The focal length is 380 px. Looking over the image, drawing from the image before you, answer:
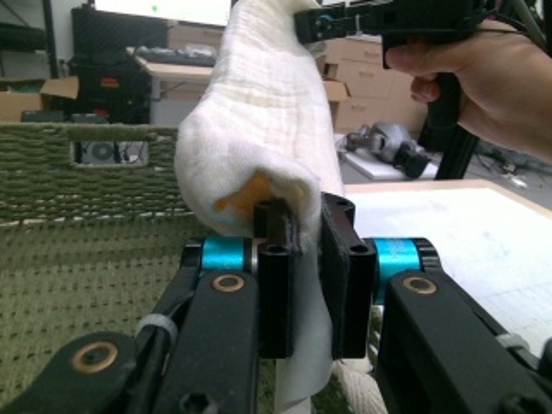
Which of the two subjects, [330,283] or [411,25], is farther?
[411,25]

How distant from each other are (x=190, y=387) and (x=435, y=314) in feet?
0.13

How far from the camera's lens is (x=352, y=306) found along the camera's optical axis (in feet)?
0.27

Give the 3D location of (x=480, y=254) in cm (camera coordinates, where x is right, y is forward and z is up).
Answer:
(28.0, 52.1, -6.5)

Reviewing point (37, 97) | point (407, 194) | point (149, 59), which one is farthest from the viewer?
point (37, 97)

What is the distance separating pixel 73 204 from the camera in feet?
1.35

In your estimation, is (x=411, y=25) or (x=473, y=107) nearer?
(x=411, y=25)

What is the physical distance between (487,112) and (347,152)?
2.62 m

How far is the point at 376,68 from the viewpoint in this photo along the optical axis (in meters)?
3.04

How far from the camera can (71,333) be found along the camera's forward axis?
0.29 meters

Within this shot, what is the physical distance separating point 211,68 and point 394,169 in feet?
5.00

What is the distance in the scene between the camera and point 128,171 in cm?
42.2

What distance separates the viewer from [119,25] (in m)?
2.55

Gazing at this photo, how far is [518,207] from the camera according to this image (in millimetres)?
705

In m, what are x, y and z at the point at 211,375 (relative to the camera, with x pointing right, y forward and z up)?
(-0.009, 0.049, -0.022)

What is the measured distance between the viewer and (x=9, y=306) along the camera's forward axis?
30.4 centimetres

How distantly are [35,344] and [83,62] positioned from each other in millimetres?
2695

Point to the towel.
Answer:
[264, 121]
